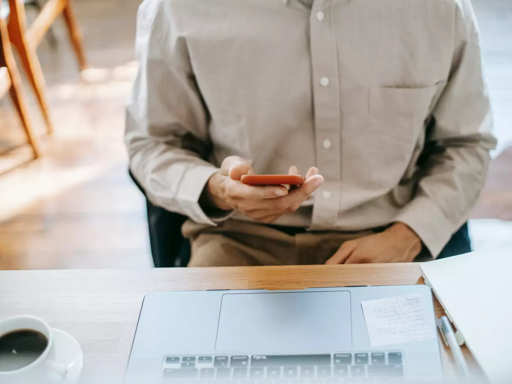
The smartphone located at (272, 179) from the white paper located at (398, 320), distance (millimeters)? No need to be exact.
=> About 242 mm
The shirt cuff located at (427, 223) from the spacebar key located at (289, 360), distance (millimeters)? No need to be exact.
=> About 413 mm
The point at (370, 320) from the pen located at (452, 344), distance (millimeters)? No need to be exact.
=> About 104 mm
